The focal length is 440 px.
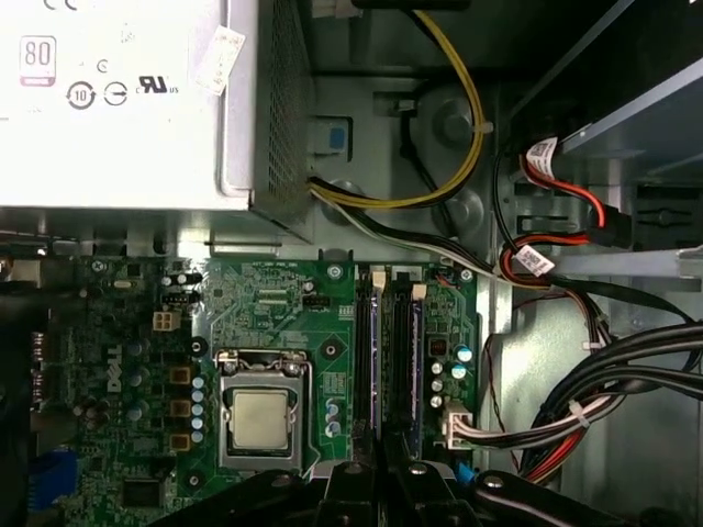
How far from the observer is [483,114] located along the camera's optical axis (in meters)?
0.247

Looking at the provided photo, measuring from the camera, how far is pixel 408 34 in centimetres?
20.2

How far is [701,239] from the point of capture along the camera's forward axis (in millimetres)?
245

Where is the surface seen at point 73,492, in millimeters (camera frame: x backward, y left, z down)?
(-241, 155, 125)

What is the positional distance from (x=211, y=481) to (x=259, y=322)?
9.3cm

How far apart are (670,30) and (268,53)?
112 millimetres

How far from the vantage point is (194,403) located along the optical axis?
24.0cm

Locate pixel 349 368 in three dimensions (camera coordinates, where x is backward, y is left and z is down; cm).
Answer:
(-24.1, 0.0, 5.5)

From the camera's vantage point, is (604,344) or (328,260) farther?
(328,260)

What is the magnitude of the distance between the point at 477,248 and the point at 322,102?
0.123m

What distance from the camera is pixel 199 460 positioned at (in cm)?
24.1

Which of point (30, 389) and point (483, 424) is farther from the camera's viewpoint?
point (483, 424)

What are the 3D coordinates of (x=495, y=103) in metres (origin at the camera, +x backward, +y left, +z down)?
(-0.246, -0.083, -0.094)

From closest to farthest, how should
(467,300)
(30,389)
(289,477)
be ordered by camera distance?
(289,477)
(30,389)
(467,300)

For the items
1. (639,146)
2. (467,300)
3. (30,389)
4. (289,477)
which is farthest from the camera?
(467,300)

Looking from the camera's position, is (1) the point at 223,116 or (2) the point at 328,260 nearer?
(1) the point at 223,116

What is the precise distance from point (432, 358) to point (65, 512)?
0.728 ft

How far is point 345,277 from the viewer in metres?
0.241

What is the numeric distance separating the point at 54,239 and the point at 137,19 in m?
0.175

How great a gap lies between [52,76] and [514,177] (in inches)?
8.33

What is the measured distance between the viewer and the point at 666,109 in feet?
0.426

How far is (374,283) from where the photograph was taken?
0.231 metres

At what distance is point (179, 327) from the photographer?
0.791ft
